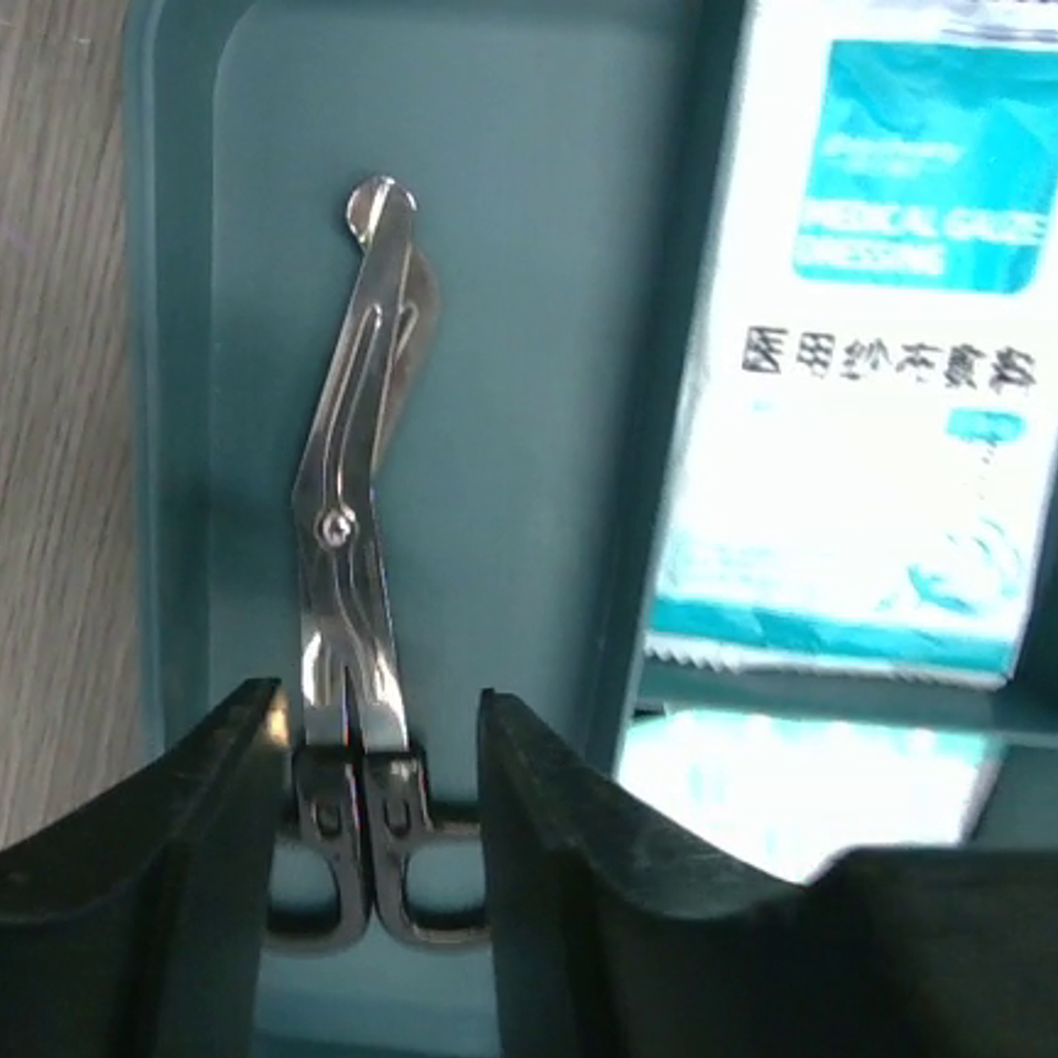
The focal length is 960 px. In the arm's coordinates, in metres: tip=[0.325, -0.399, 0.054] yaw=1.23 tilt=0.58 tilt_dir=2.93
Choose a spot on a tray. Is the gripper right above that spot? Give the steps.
Tray: pixel (549, 128)
Going straight down, the gripper lands at: (389, 640)
Error right in the picture ≈ 0.024 m
Error up in the picture ≈ 0.085 m
Picture right, in the arm's axes = (cos(yaw), sin(yaw)) = (cos(1.23), sin(1.23)) = (0.334, 0.942)
Picture up, in the arm's axes = (-sin(yaw), cos(yaw)) = (-0.942, 0.334)
Move = error right × picture right + error up × picture up = 0.024 × (0.334, 0.942) + 0.085 × (-0.942, 0.334) = (-0.072, 0.051) m
New position = tip + move = (0.325, -0.399) + (-0.072, 0.051) = (0.253, -0.348) m
Distance to move = √((-0.072)² + 0.051²) = 0.088 m
Lined up (within 0.02 m)? 0.088 ≥ 0.02, so no
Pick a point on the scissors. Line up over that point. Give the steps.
Scissors: pixel (358, 770)
Going straight down, the gripper lands at: (389, 640)
Error right in the picture ≈ -0.006 m
Error up in the picture ≈ -0.026 m
Picture right, in the arm's axes = (cos(yaw), sin(yaw)) = (cos(1.23), sin(1.23)) = (0.334, 0.942)
Picture up, in the arm's axes = (-sin(yaw), cos(yaw)) = (-0.942, 0.334)
Move = error right × picture right + error up × picture up = -0.006 × (0.334, 0.942) + (-0.026) × (-0.942, 0.334) = (0.022, -0.014) m
New position = tip + move = (0.325, -0.399) + (0.022, -0.014) = (0.347, -0.413) m
Distance to move = √(0.022² + (-0.014)²) = 0.026 m
Lined up to begin with (within 0.02 m)? 0.026 ≥ 0.02, so no
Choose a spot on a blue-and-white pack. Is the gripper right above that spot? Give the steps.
Blue-and-white pack: pixel (941, 165)
Going straight down, the gripper lands at: (389, 640)
Error right in the picture ≈ 0.078 m
Error up in the picture ≈ 0.080 m
Picture right, in the arm's axes = (cos(yaw), sin(yaw)) = (cos(1.23), sin(1.23)) = (0.334, 0.942)
Picture up, in the arm's axes = (-sin(yaw), cos(yaw)) = (-0.942, 0.334)
Move = error right × picture right + error up × picture up = 0.078 × (0.334, 0.942) + 0.080 × (-0.942, 0.334) = (-0.049, 0.100) m
New position = tip + move = (0.325, -0.399) + (-0.049, 0.100) = (0.276, -0.299) m
Distance to move = √((-0.049)² + 0.100²) = 0.111 m
Lined up (within 0.02 m)? 0.111 ≥ 0.02, so no
